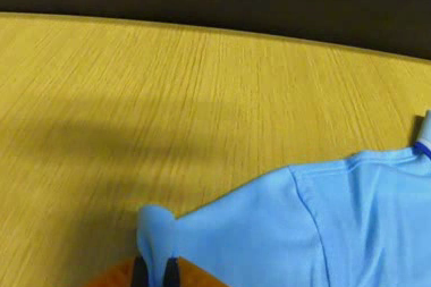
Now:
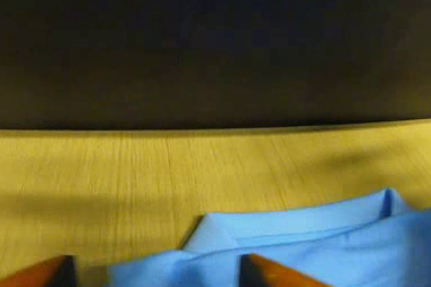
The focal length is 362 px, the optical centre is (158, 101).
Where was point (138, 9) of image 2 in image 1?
out of view
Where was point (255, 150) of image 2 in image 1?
out of view
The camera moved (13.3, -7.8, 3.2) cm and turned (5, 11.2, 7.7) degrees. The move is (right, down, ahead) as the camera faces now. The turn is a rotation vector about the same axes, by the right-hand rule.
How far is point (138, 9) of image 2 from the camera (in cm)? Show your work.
Match in image 1: out of view, so can't triangulate
Depth by eye: about 17.9 cm
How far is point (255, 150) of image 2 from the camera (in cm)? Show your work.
Match in image 1: out of view, so can't triangulate
Depth by eye: about 27.0 cm
